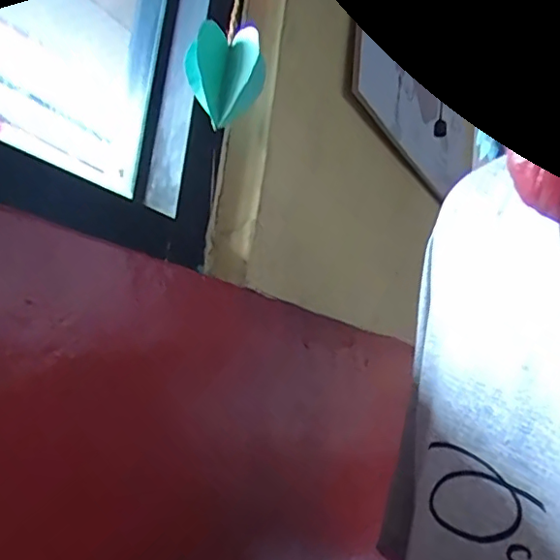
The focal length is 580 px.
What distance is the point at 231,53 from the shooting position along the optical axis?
37.7 cm

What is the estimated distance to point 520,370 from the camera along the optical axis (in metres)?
0.216

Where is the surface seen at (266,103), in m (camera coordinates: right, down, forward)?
(-0.009, -0.127, 0.418)

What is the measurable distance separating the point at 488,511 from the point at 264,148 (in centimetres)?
27.8

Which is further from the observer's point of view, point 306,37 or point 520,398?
point 306,37

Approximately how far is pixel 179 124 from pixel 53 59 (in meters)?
0.099

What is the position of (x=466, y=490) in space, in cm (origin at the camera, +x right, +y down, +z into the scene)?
(7.3, 8.3, 22.8)

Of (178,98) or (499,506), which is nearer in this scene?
(499,506)

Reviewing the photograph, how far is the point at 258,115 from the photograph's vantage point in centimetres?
42.0

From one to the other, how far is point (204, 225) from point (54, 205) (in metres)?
0.109

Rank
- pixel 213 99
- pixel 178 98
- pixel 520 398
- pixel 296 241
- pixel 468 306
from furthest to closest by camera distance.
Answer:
pixel 296 241 > pixel 178 98 > pixel 213 99 > pixel 468 306 > pixel 520 398

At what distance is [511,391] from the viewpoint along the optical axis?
217 millimetres

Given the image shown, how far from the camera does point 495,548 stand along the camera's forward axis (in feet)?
0.685

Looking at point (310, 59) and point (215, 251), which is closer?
point (215, 251)

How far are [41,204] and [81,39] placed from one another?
7.25 inches

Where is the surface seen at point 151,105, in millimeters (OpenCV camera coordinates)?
(-89, -122, 405)

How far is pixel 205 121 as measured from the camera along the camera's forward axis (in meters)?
0.402

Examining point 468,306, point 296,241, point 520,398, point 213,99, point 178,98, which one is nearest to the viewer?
point 520,398

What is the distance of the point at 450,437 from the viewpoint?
24.6 centimetres

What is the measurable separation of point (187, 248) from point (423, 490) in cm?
22.0

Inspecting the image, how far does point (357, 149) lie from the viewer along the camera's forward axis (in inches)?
22.16

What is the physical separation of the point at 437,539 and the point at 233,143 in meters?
0.295

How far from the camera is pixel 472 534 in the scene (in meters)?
0.219
